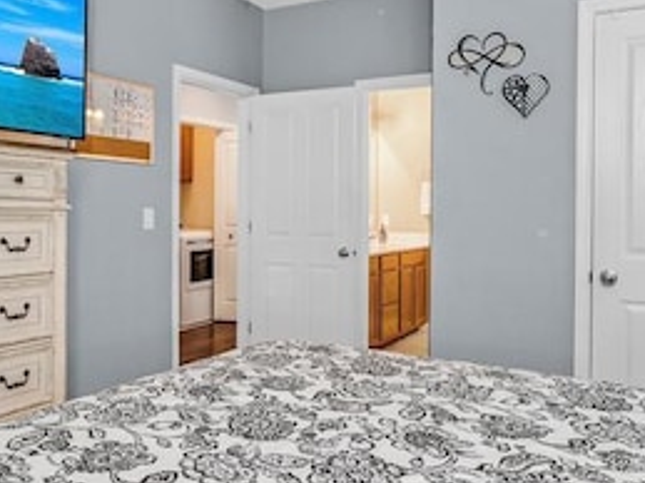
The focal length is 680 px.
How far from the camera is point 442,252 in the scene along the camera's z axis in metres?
3.33

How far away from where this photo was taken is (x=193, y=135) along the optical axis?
23.7ft

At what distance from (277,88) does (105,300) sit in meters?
2.12

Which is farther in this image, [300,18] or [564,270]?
[300,18]

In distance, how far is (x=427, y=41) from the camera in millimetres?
4373

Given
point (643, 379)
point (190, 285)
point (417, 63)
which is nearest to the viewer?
point (643, 379)

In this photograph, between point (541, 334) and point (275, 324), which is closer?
point (541, 334)

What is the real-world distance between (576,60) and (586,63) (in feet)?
0.15

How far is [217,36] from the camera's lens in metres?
4.43

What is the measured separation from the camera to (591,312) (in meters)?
3.03

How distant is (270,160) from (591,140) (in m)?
2.32

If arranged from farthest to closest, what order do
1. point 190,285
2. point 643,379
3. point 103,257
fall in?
point 190,285, point 103,257, point 643,379

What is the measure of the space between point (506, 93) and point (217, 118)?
3.84m

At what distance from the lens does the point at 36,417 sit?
1.58 meters

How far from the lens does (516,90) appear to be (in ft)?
10.3

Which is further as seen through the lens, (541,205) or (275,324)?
(275,324)

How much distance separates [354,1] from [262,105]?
95 cm

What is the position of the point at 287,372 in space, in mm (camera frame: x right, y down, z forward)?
(-111, 389, 2077)

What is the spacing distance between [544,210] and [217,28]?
2.49 meters

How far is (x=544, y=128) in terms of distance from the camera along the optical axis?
3104mm

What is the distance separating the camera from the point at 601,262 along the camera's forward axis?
3.02 metres

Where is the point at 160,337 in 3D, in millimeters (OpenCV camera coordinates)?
(-951, 547, 3948)

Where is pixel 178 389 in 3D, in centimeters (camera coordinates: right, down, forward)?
(-39, 39, 183)
